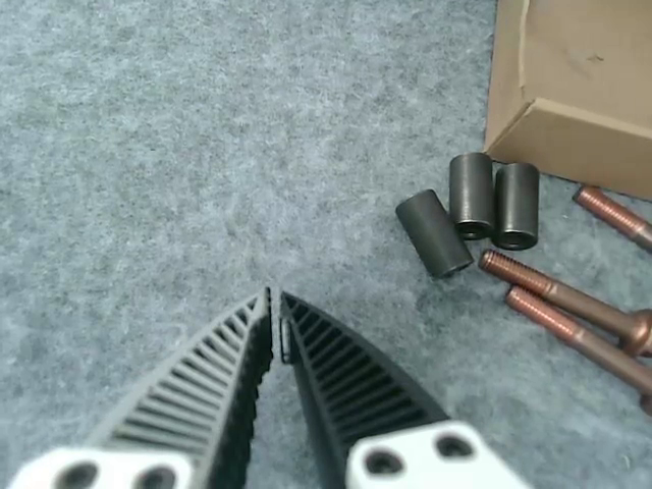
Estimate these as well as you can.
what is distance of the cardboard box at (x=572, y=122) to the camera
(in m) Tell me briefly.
Somewhere near 0.170 m.

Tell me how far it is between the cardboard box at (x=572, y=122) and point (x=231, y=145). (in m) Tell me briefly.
Around 0.130 m, point to point.

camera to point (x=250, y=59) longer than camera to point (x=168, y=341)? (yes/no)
yes

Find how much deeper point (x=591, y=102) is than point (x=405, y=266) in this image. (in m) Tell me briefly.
By about 0.044 m.

